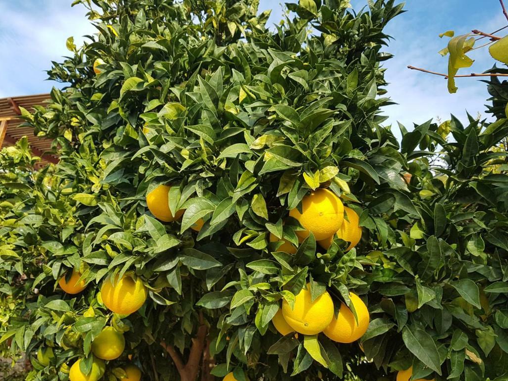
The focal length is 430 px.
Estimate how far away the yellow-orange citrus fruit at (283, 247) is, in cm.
108.0
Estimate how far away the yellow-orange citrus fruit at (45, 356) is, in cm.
157.9
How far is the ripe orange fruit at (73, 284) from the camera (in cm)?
148.4
